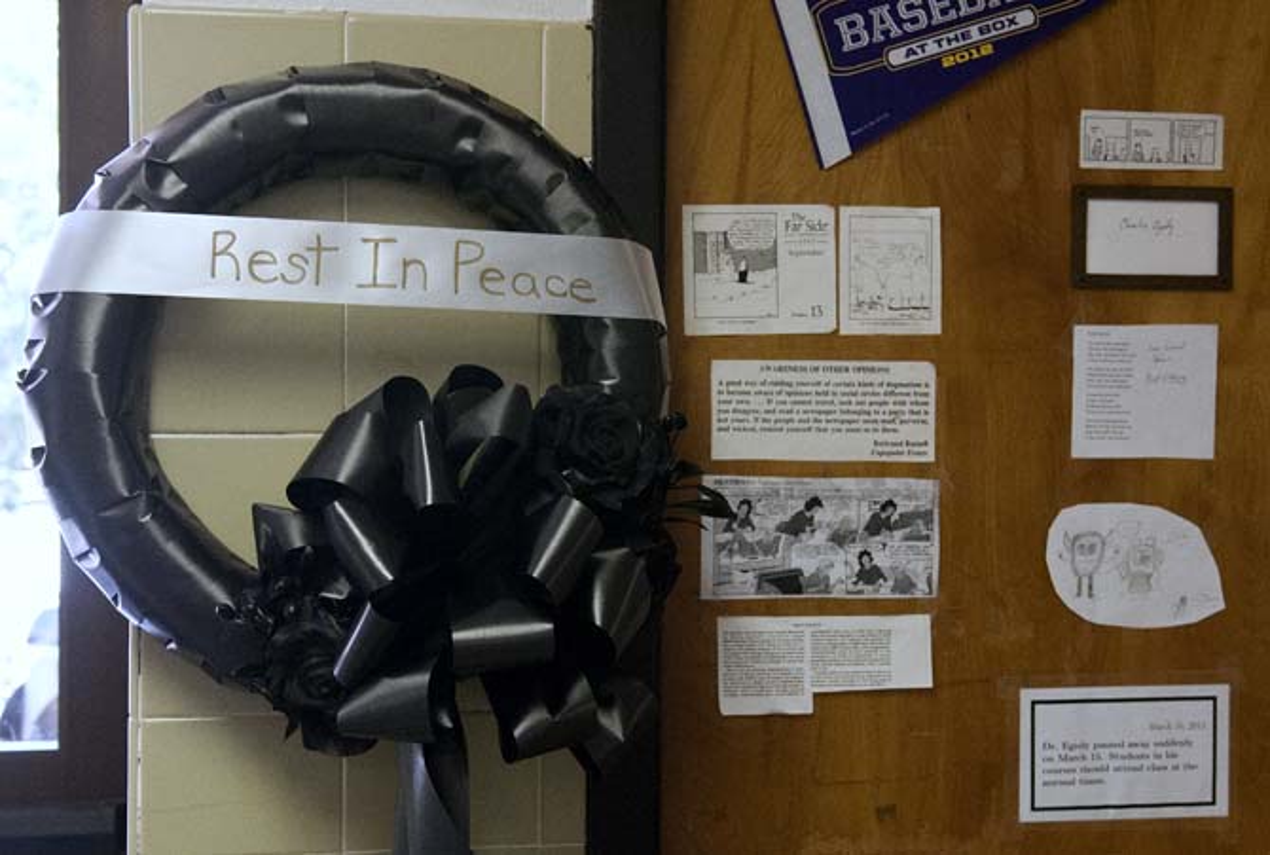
Would a ruler show the handwritten note at 1143,391 as wider than 6 cm? Write 1 for yes and 0 for no.
Answer:
1
Which has more distance from the camera: the framed picture at 1153,237 or the white ribbon banner at 349,262? Reply in plain English.
Answer:
The framed picture is farther.
In actual size, not how it looks in the picture, is the pencil sketch of figure at 1132,565 or the white ribbon banner at 349,262 bigger? Reply in plain English.
Answer:
The white ribbon banner is bigger.
Estimate the actual length of the newspaper clipping at 823,539. In centimetres, please. Reply in plain English.
Answer:
It comes to about 21 cm.
Can you estimate how long the printed paper notice at 823,410 is? In centimetres, please. Reply in plain English.
Answer:
Roughly 19 cm.
